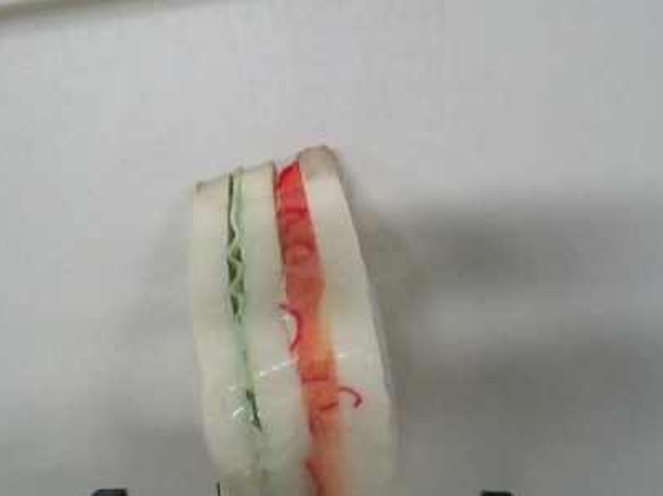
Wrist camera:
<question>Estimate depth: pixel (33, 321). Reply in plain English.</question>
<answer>Close to 22.6 centimeters.</answer>
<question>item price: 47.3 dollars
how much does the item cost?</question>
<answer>the item costs 47.3 dollars.</answer>
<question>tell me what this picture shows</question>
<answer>a wrapped white-bread sandwich with green and orange-red layers of filling sits against a plain pale surface.</answer>
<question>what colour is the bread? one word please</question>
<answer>white</answer>
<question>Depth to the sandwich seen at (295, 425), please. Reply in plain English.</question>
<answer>It's roughly 15.9 centimeters from the lens.</answer>
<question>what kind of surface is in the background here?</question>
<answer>it's a plain, pale grey surface with some soft shadows on it.</answer>
